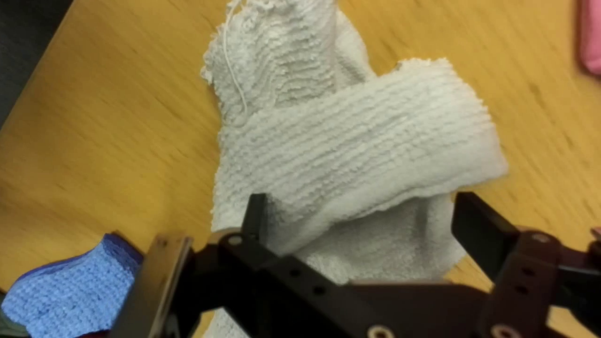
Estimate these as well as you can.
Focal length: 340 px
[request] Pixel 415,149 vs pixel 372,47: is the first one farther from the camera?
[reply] nope
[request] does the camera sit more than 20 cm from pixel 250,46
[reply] nope
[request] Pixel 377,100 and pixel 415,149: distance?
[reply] about 2.7 cm
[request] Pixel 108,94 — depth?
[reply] about 20.7 cm
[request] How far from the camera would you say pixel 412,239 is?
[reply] about 18.0 cm
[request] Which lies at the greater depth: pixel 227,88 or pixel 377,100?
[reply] pixel 227,88
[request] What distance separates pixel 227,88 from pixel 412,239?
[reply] about 12.4 cm
